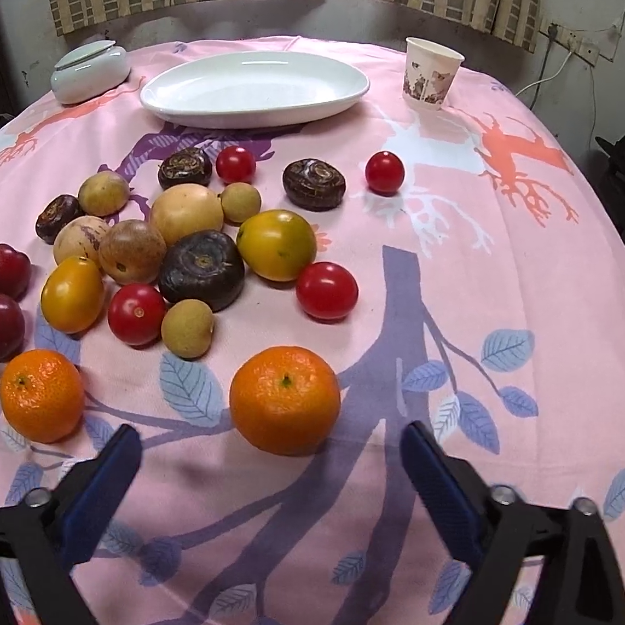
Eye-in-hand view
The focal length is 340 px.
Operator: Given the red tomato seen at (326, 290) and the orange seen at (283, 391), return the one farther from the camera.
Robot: the red tomato
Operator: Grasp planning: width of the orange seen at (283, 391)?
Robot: 4.4 cm
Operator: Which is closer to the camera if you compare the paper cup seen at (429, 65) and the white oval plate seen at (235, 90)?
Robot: the paper cup
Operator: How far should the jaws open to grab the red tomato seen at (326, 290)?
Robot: 3.1 cm
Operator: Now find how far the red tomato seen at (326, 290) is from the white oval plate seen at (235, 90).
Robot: 32.5 cm
